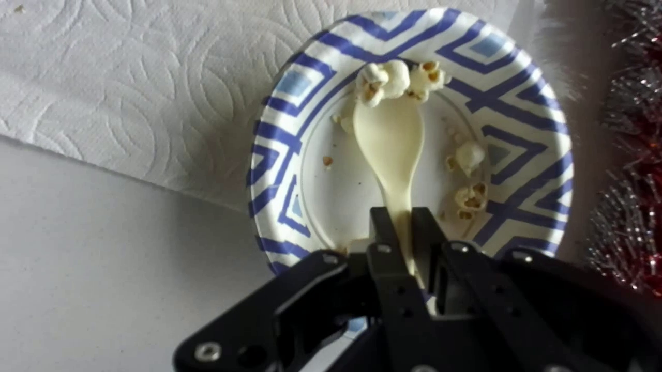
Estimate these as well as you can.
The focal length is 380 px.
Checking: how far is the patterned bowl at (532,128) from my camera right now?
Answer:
About 0.184 m.
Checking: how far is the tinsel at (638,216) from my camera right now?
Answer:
About 0.203 m.
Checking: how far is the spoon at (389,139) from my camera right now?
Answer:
About 0.178 m.
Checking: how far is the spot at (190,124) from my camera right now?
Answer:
About 0.177 m.
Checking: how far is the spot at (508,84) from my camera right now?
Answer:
About 0.180 m.
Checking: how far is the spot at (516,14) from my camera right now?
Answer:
About 0.211 m.
